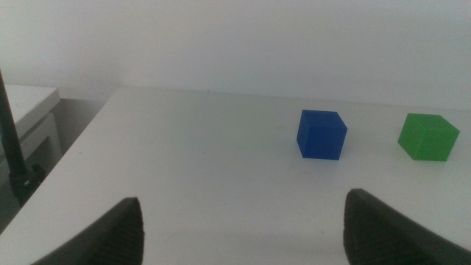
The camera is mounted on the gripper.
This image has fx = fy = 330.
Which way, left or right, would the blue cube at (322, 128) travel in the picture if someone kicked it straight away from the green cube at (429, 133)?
Left.
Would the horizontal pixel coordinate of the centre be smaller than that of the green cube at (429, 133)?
Yes.
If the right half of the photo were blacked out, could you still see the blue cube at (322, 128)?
No.
